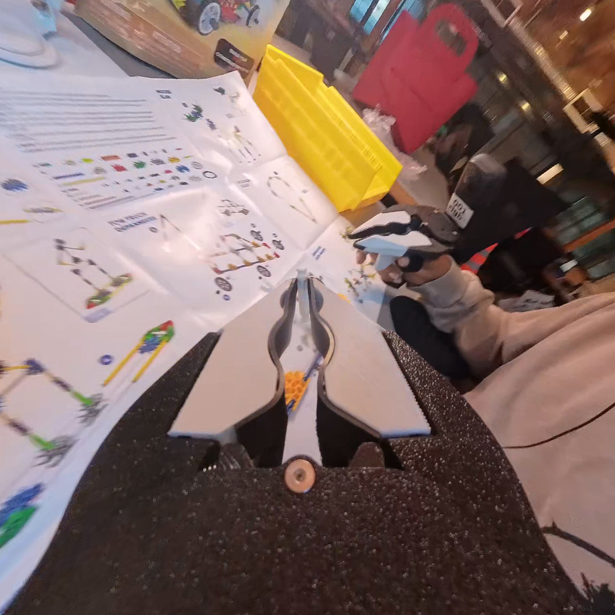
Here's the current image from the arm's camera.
more remote of the spot at (415, 442) and the white rod at (302, 294) ... the white rod at (302, 294)
the instruction sheet at (137, 213) range from camera ... 24 cm
the white rod at (302, 294) to the spot at (308, 213) straight line ... 32 cm
the spot at (270, 567) camera depth ... 4 cm
the spot at (389, 13) depth value ... 374 cm
the spot at (389, 13) to the instruction sheet at (137, 213) straight line ... 551 cm
the spot at (385, 476) depth estimate ... 5 cm
